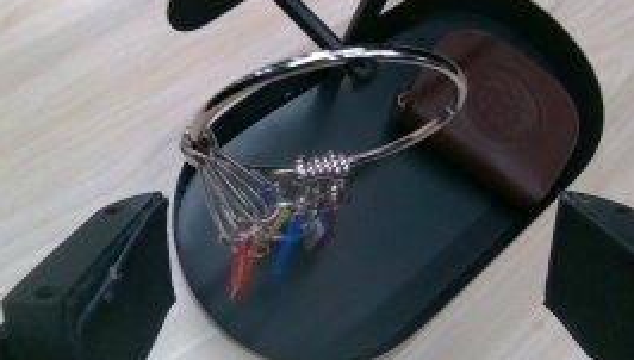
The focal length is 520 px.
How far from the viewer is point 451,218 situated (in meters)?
0.316

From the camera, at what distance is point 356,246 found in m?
0.297

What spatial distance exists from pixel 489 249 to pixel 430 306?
0.175 feet

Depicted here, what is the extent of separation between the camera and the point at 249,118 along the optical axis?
0.309m

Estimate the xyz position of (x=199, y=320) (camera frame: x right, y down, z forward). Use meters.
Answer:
(-0.061, 0.073, 0.266)

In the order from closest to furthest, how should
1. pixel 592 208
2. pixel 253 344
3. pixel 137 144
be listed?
pixel 592 208
pixel 253 344
pixel 137 144

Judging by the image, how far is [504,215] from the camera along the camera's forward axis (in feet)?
1.061

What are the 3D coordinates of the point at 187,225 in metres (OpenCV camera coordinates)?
(-0.071, 0.025, 0.281)

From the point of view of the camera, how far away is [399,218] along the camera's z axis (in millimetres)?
308

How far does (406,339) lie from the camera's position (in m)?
0.285

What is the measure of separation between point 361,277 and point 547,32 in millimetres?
216

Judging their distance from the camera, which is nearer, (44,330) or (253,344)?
(44,330)

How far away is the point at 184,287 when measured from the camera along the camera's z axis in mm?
271

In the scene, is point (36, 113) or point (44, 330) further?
point (36, 113)

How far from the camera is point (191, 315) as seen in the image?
26.6 cm

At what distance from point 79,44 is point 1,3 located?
0.171 ft

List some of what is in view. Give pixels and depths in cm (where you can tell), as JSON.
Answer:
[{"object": "silver key ring", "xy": [330, 106]}, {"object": "oval tray", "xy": [425, 261], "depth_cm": 30.3}, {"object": "stand peg", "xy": [301, 13], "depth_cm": 12.8}, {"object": "brown leather pouch", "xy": [506, 110], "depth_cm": 31.6}]

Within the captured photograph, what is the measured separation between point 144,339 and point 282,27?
28.6cm
